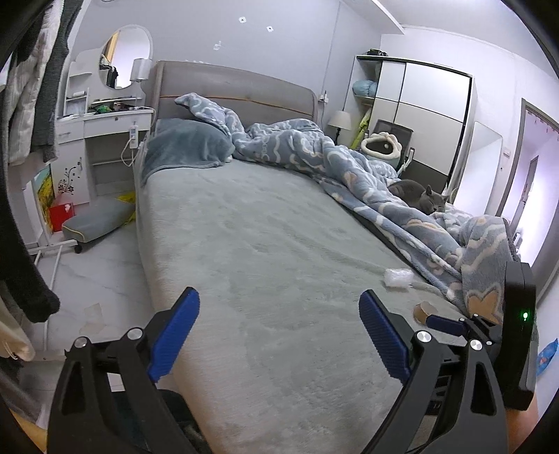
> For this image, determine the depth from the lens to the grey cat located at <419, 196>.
71.1 cm
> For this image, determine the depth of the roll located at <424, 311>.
27.8 cm
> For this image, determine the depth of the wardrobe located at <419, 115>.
160.4 cm
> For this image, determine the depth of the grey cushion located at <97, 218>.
88.8 cm
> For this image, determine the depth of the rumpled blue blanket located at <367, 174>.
68.1 cm
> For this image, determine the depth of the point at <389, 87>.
177.8 cm
